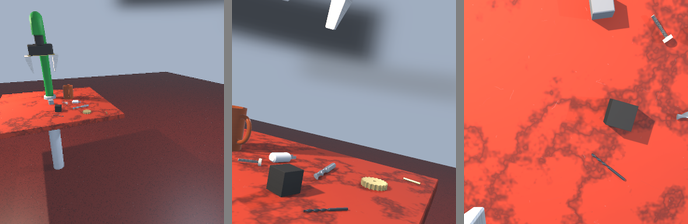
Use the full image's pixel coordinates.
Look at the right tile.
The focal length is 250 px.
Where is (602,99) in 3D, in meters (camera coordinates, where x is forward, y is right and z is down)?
(0.370, 0.040, -0.018)

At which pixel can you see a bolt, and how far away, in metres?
[662,30], 0.351 metres

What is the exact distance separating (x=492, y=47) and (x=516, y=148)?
0.152m

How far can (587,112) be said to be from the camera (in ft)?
1.220

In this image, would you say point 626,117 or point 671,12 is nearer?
point 626,117

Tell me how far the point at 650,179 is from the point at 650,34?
0.222m

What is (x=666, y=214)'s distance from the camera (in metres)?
0.383

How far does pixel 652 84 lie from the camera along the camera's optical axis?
1.205 feet

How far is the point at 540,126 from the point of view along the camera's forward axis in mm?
374

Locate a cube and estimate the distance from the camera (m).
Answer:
(620, 114), 0.335 m

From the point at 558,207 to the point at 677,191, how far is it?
0.616ft

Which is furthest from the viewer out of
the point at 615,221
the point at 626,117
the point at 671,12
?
the point at 615,221

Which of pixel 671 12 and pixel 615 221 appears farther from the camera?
pixel 615 221

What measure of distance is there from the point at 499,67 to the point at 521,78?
0.035m

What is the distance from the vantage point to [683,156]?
376 mm

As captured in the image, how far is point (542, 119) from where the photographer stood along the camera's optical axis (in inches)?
14.70

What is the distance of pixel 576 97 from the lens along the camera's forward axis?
370mm

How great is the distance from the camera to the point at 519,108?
0.372 m

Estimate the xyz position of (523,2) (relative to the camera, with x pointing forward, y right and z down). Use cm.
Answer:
(36.0, -7.6, -15.8)
